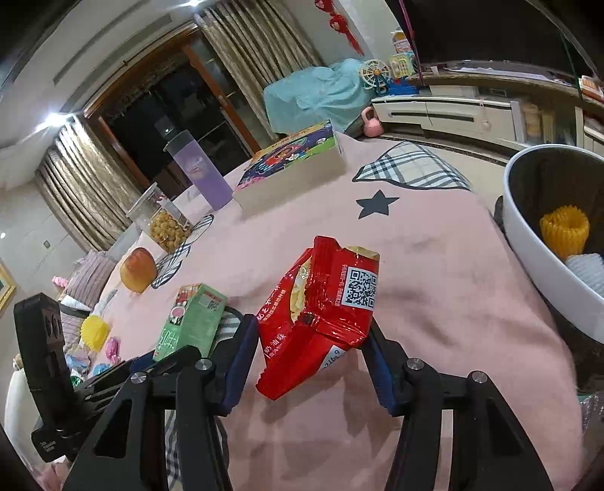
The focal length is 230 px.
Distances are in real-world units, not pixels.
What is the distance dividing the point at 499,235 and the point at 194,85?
3.624m

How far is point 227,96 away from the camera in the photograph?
201.4 cm

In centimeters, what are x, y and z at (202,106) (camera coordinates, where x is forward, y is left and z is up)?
(254.4, 150.4, 219.4)

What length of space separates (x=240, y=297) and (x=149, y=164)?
358.5 centimetres

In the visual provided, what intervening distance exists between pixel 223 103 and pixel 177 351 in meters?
2.734

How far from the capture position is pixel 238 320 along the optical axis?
202 millimetres

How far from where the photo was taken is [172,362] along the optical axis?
133mm

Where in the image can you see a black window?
(158, 101)

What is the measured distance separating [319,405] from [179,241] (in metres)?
0.461

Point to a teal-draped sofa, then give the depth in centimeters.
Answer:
[317, 94], 155.4 centimeters

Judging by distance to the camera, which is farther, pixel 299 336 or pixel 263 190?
pixel 263 190

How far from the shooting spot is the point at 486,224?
0.439 ft

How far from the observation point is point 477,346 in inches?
3.67

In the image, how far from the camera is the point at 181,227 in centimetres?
45.3

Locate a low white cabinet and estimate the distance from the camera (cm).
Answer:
(453, 113), 90.5 cm

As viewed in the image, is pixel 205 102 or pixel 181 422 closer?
pixel 181 422

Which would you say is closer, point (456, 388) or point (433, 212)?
point (456, 388)

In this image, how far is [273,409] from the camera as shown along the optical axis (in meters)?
0.127

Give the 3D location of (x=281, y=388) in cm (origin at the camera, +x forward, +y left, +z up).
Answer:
(9.4, 1.2, -5.9)

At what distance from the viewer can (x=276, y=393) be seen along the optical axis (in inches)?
3.76
